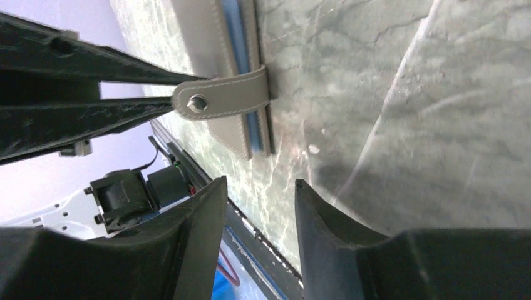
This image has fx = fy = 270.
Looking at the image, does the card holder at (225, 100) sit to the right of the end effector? no
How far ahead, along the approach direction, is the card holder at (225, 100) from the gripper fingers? Roughly 0.029 meters ahead of the tips.
